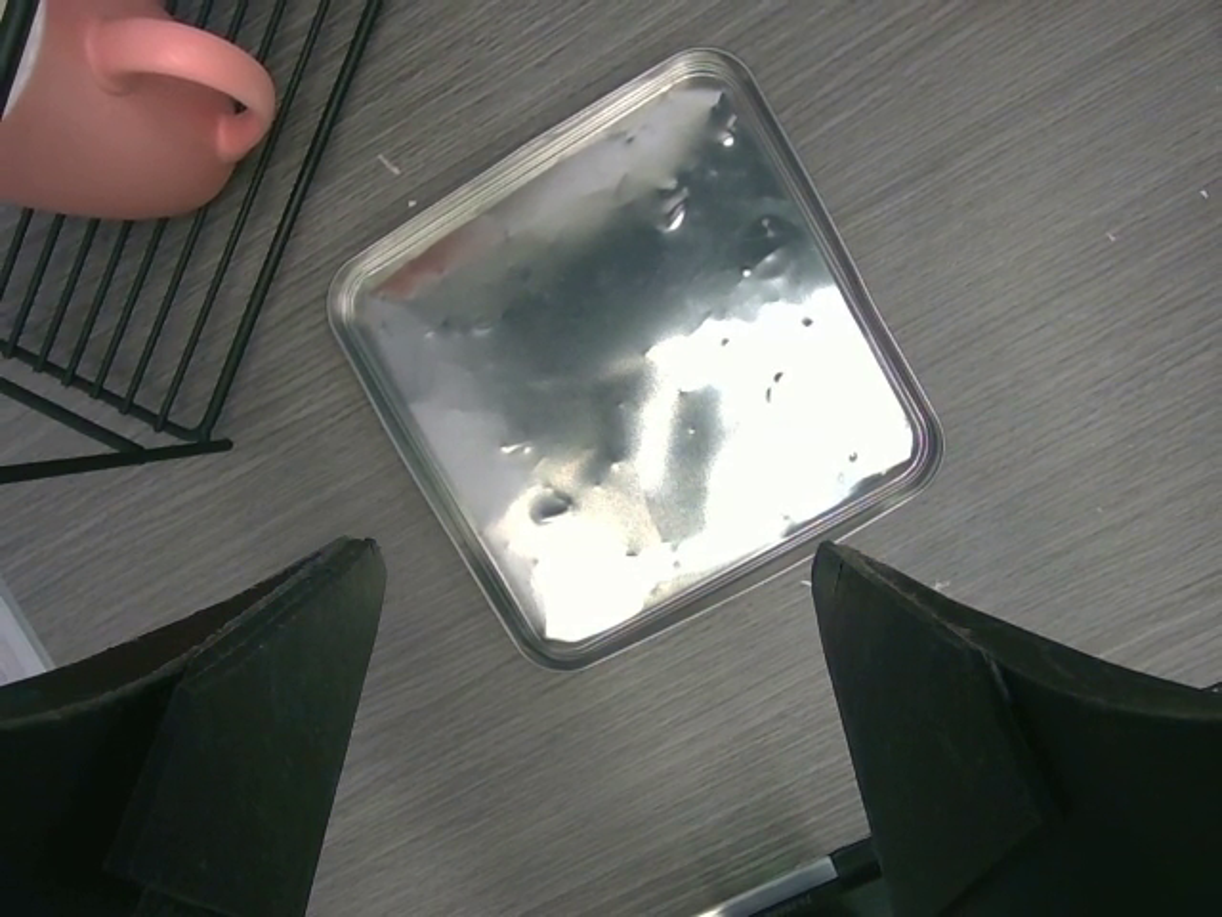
**Question:** Would you say the silver tray at (634, 373) is wider than 10 centimeters? Reply YES or NO.
**Answer:** YES.

**Question:** Which direction on screen, down or up, brings the handle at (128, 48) to the silver tray at (634, 373)?
**Answer:** Down.

**Question:** Does sliding the silver tray at (634, 373) across to the handle bring it closer to the camera or take it farther from the camera?
**Answer:** Closer.

**Question:** The handle: which way does the silver tray at (634, 373) have to move to get there, right or left?
**Answer:** Left.

